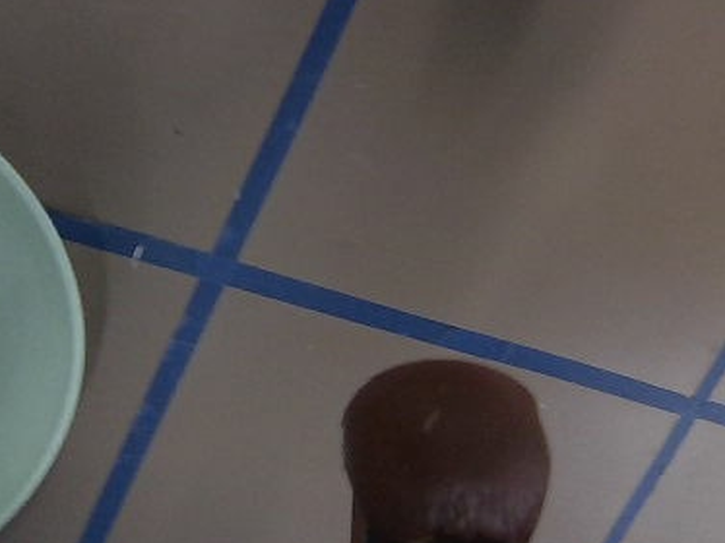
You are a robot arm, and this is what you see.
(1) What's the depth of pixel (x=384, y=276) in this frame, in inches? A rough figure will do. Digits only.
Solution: 13
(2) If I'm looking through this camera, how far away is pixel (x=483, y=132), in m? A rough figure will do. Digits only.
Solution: 0.33
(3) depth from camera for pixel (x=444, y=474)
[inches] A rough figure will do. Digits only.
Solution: 5
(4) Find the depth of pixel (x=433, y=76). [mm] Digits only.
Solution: 310
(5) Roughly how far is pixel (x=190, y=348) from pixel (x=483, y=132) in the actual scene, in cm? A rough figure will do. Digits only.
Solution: 13
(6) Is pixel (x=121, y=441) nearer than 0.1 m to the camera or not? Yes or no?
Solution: No
